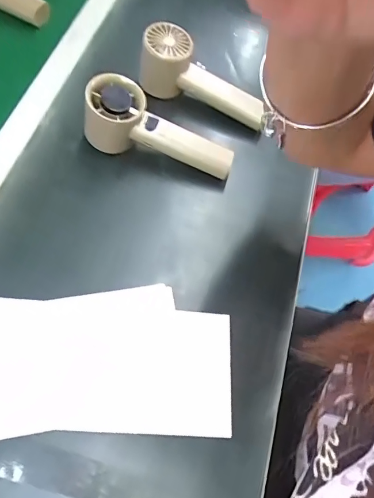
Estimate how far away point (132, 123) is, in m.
0.384
